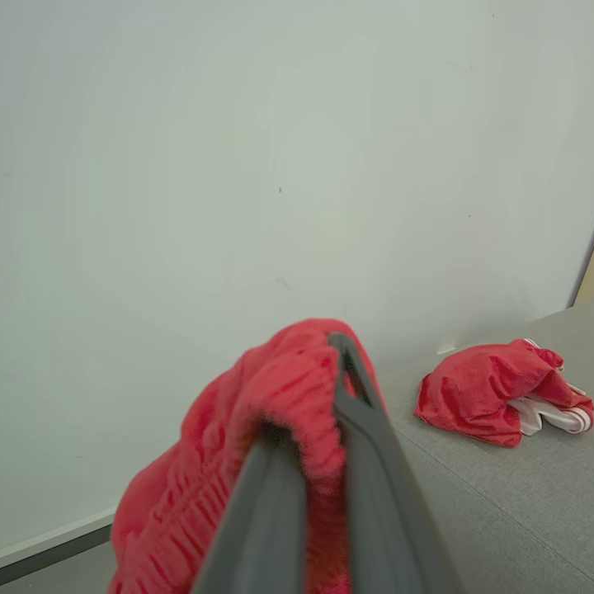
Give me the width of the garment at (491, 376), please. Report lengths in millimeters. 129
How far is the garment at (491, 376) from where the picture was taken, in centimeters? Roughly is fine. 51
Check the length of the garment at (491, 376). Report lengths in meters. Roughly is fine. 0.19
